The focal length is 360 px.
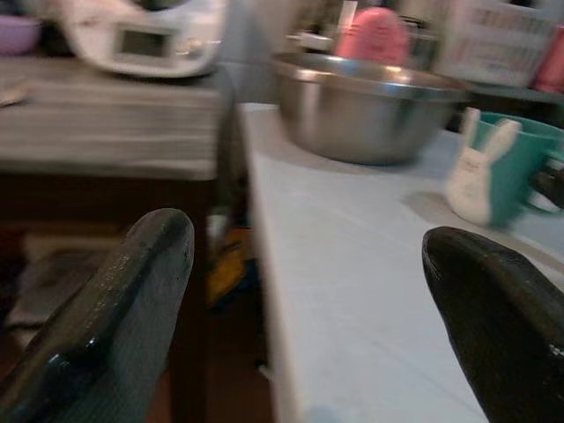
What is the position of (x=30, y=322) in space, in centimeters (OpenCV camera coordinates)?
(-56.7, 25.0, 79.0)

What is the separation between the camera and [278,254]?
0.259m

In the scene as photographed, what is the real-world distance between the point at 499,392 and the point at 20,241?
44.47 inches

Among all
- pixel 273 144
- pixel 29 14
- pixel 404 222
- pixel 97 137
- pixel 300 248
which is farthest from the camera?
pixel 29 14

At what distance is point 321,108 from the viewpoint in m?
0.416

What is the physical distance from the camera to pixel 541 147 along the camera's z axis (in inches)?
11.54

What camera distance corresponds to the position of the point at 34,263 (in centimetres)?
88.7

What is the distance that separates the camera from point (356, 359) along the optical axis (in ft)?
0.602

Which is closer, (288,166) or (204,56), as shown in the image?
(288,166)

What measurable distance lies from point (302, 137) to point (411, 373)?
0.337m

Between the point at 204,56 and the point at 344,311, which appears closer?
the point at 344,311

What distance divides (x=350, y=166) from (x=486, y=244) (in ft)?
1.191

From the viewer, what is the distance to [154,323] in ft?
0.240

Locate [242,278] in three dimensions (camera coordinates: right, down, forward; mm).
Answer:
(-105, 168, 881)

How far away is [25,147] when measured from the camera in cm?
36.1

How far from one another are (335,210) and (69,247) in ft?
2.834

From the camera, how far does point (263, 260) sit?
27.4 cm

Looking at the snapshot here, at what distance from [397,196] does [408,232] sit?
73 mm

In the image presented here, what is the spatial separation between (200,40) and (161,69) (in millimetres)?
95

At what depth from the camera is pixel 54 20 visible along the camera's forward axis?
832 millimetres

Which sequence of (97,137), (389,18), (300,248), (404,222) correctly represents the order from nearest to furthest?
(300,248) → (404,222) → (97,137) → (389,18)

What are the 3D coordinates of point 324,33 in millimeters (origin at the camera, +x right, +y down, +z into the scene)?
(84, -377, 766)

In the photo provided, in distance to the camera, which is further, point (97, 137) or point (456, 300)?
point (97, 137)
